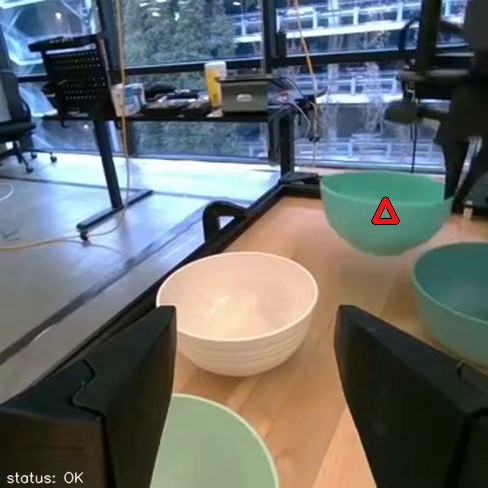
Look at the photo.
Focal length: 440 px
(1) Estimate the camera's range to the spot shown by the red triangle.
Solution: The depth is 44.4 cm.
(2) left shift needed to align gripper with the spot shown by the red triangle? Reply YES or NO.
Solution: NO
